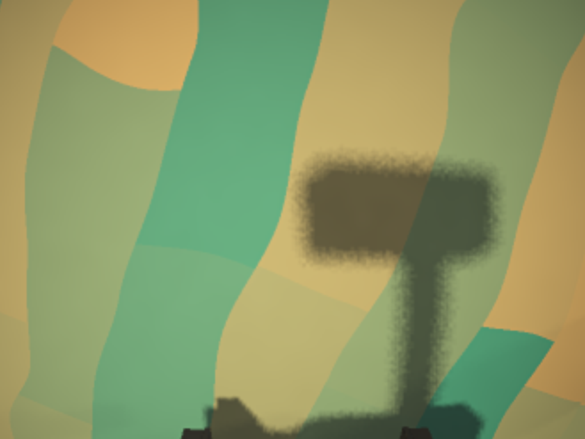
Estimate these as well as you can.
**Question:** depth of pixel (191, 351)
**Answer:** Around 138 mm.

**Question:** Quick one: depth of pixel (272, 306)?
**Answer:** Around 136 mm.

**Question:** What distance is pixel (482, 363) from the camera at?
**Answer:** Around 142 mm.

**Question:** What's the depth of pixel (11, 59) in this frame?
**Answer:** Around 118 mm.

